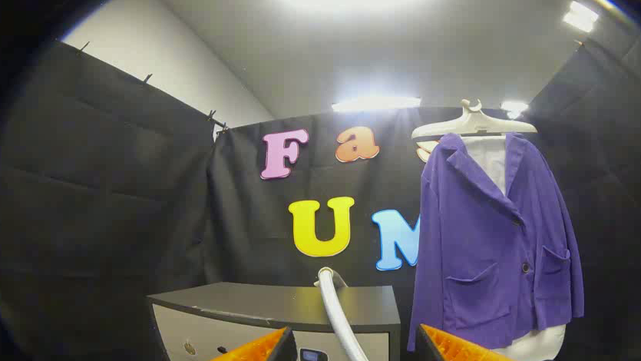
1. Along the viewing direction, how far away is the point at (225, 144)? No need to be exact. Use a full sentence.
The depth of the point at (225, 144) is 144 cm.
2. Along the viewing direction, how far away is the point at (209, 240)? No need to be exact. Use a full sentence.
The depth of the point at (209, 240) is 117 cm.
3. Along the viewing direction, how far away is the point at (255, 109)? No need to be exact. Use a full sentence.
The depth of the point at (255, 109) is 275 cm.
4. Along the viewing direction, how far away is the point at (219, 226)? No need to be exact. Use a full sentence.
The depth of the point at (219, 226) is 119 cm.
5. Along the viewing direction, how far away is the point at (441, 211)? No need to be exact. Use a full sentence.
The depth of the point at (441, 211) is 51 cm.
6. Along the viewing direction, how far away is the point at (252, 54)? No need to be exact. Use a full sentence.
The depth of the point at (252, 54) is 207 cm.
